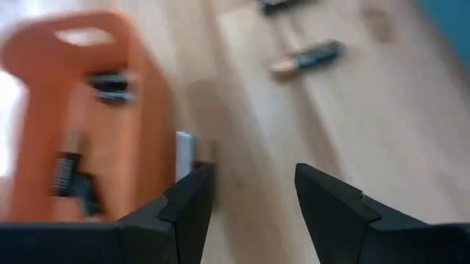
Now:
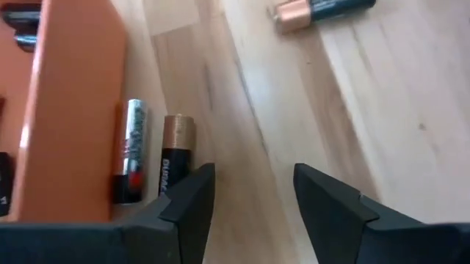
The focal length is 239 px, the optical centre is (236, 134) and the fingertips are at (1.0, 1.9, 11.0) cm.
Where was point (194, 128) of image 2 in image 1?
[217, 148]
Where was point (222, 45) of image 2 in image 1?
[237, 91]
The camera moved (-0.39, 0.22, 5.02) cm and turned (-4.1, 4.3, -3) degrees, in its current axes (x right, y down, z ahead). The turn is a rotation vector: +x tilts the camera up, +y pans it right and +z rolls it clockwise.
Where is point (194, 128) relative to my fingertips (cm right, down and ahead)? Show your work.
Same point in image 1: (217, 148)
Lens distortion: small
Corrected for the turn = (217, 148) rotated by (4.1, -4.3, 3) degrees = (199, 129)
Shift in x = 199 − 194 = 5 px, too small to triangulate
Estimated depth ≈ 12.2 cm
Right of the camera = (x − centre x) × depth / focal length = (194 − 236) × 12.2 / 239 = -2.1 cm
Down from the camera = (y − centre y) × depth / focal length = (128 − 134) × 12.2 / 239 = -0.3 cm
Offset = (right, down, depth) − fingertips = (-2.1, -0.3, 12.2) − (1.0, 1.9, 11.0) = (-3.1, -2.2, 1.2) cm
If I closed now, would that point be between the fingertips? no
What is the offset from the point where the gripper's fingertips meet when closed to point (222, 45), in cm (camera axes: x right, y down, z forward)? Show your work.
Same point in image 1: (237, 91)
Lens distortion: small
Corrected for the turn = (237, 91) rotated by (4.1, -4.3, 3) degrees = (222, 73)
Shift in y = 73 − 45 = 28 px
Pixels from centre = 73 − 134 = -61 px
Depth = (focal length × move down − pixels from centre × move ahead) / shift = (239 × 0.22 − (-61) × 5.02) / 28 = (52.58 − (-306.22)) / 28 = 358.8 / 28 = 12.8 cm
Right of the camera = (x − centre x) × depth / focal length = (222 − 236) × 12.8 / 239 = -0.7 cm
Down from the camera = (y − centre y) × depth / focal length = (45 − 134) × 12.8 / 239 = -4.8 cm
Offset = (right, down, depth) − fingertips = (-0.7, -4.8, 12.8) − (1.0, 1.9, 11.0) = (-1.7, -6.7, 1.8) cm
If I closed now, would that point be between the fingertips? no
